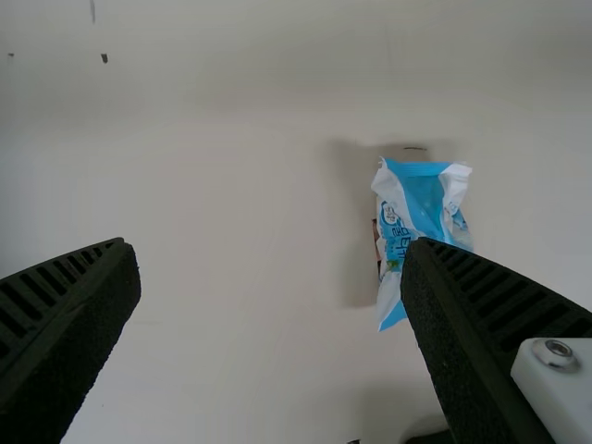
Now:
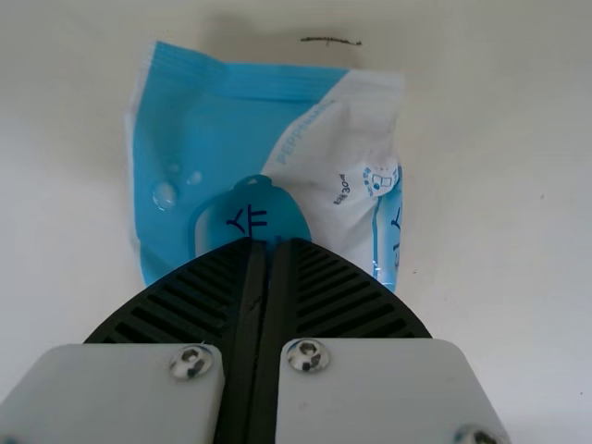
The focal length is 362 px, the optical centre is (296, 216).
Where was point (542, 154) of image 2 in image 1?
[496, 190]
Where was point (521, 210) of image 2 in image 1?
[495, 216]
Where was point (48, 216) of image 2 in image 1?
[285, 242]
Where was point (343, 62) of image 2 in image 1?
[418, 158]
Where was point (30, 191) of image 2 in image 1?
[277, 229]
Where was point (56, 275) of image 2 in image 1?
[285, 278]
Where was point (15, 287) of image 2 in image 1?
[260, 289]
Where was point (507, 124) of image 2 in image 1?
[481, 179]
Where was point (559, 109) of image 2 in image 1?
[498, 171]
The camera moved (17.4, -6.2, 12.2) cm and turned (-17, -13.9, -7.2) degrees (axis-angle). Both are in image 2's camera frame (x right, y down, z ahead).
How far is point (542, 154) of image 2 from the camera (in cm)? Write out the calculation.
In image 1: (496, 190)
Lens distortion: small
With the camera's turn undone = (496, 190) rotated by (17, 13.9, 7.2) degrees = (661, 99)
Shift in x = 661 − 542 = 119 px
Pixels from centre = 661 − 296 = 365 px
Depth = (focal length × move right − pixels from centre × move ahead) ÷ shift = (362 × 17.4 − 365 × 12.2) ÷ 119 = (6298.8 − 4453) ÷ 119 = 1845.8 ÷ 119 = 15.5 cm
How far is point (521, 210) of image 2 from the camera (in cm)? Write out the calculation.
In image 1: (495, 216)
Lens distortion: small
With the camera's turn undone = (495, 216) rotated by (17, 13.9, 7.2) degrees = (647, 132)
Shift in x = 647 − 521 = 126 px
Pixels from centre = 647 − 296 = 351 px
Depth = (focal length × move right − pixels from centre × move ahead) ÷ shift = (362 × 17.4 − 351 × 12.2) ÷ 126 = (6298.8 − 4282.2) ÷ 126 = 2016.6 ÷ 126 = 16.0 cm
